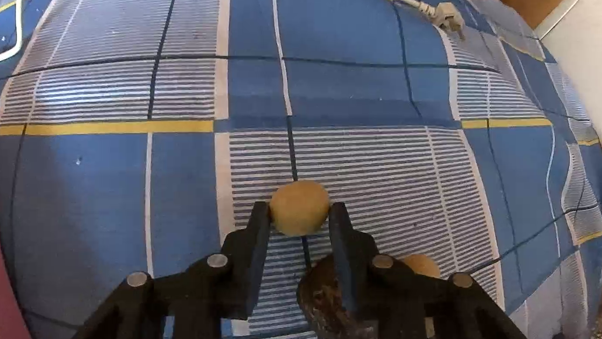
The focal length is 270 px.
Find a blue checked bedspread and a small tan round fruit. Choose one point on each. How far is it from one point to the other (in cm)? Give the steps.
Blue checked bedspread: pixel (343, 79), depth ≈ 17.1 cm
Small tan round fruit: pixel (298, 206), depth ≈ 11.2 cm
Offset in the image plane ≈ 7.4 cm
Depth offset = 17.1 - 11.2 = 5.9 cm
Straight-line distance = √(offset in the image plane² + depth offset²) = √(7.4² + 5.9²) = 9.5 cm
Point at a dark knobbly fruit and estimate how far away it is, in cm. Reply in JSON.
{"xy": [330, 308], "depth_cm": 9.4}
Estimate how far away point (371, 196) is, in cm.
14.3
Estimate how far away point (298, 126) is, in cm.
15.0
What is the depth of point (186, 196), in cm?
12.0
